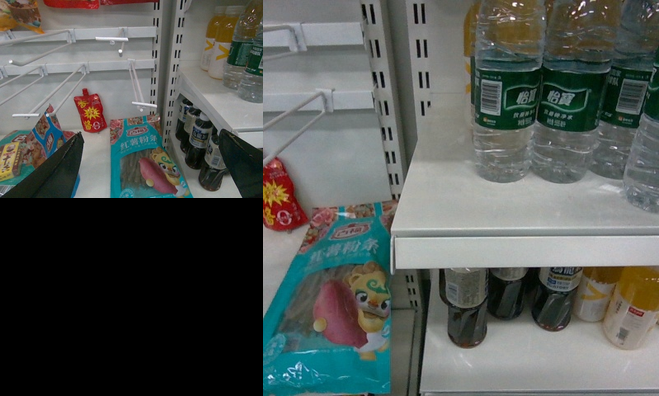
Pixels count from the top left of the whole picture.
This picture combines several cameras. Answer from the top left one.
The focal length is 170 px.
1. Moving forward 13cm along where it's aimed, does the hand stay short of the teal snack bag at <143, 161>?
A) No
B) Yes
B)
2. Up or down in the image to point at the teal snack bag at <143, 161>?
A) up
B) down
B)
